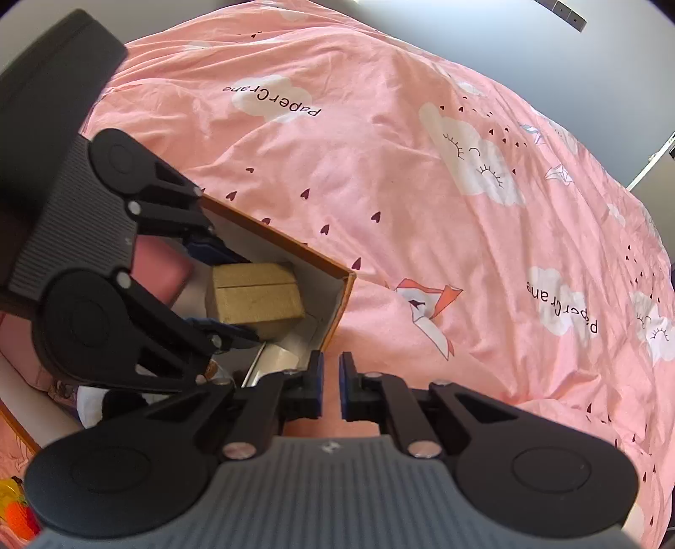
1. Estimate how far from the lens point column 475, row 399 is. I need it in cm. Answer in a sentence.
The distance between the lens and point column 475, row 399 is 7.8 cm.
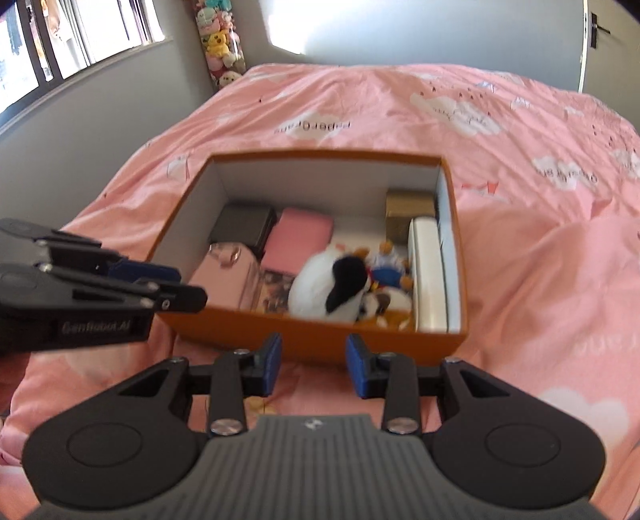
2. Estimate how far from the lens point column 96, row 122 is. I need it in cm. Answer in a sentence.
The distance between the lens and point column 96, row 122 is 109.6 cm.
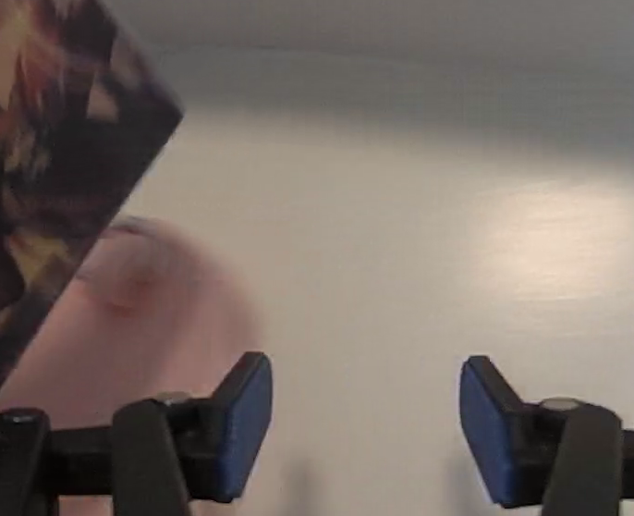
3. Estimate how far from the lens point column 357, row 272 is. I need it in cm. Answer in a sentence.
The distance between the lens and point column 357, row 272 is 20.5 cm.
